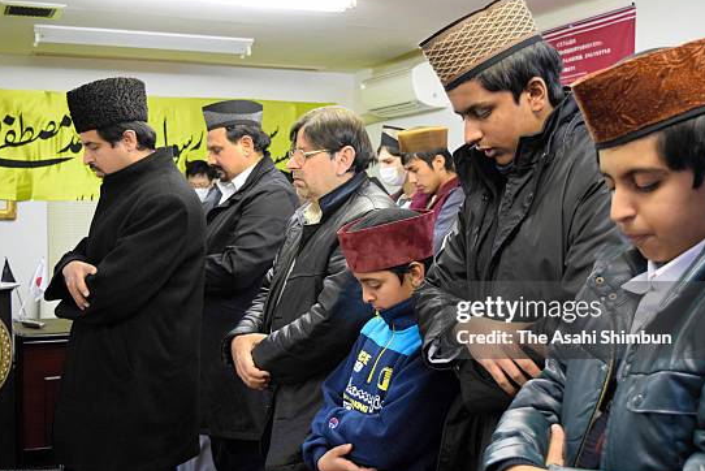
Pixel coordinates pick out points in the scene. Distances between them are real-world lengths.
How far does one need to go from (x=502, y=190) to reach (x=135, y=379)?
1371mm

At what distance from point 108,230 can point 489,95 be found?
1.45 m

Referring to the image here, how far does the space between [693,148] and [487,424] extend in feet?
2.38

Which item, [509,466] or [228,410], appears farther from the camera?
[228,410]

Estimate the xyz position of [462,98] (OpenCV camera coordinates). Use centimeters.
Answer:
(20, -25, 158)

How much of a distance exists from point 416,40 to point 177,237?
4118mm

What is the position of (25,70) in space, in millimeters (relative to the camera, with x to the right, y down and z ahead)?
(-2537, -1277, 6685)

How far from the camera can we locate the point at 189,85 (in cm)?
718

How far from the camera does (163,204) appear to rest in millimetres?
2523

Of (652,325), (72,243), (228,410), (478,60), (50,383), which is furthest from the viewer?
(72,243)

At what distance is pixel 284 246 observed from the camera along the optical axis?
8.50 feet

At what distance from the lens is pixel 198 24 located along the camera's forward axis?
5643 mm

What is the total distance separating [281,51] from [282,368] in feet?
15.6

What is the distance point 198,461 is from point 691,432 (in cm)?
273

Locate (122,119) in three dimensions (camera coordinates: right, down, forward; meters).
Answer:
(-0.72, -0.36, 2.69)

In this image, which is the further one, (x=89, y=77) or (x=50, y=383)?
(x=89, y=77)

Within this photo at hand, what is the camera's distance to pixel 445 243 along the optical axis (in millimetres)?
1766

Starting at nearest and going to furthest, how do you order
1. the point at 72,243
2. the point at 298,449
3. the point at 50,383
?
the point at 298,449, the point at 50,383, the point at 72,243

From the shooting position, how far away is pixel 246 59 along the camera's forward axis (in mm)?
6995

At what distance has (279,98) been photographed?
751 centimetres

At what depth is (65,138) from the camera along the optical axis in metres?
6.76

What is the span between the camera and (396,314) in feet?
6.18

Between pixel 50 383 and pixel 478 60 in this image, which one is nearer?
pixel 478 60
